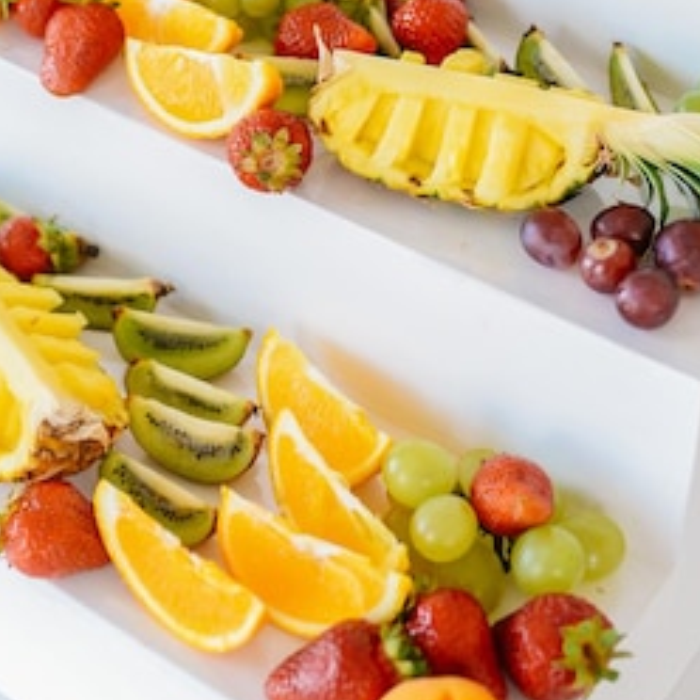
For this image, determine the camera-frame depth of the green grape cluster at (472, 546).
97.0 centimetres

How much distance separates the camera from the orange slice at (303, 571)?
96.1 centimetres

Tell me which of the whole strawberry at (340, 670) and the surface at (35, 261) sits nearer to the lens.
the whole strawberry at (340, 670)

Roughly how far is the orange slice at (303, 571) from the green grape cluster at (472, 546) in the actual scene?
5.9 centimetres

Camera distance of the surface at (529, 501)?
97.0 centimetres

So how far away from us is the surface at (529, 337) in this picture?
99.7 centimetres

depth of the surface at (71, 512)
98.3 centimetres

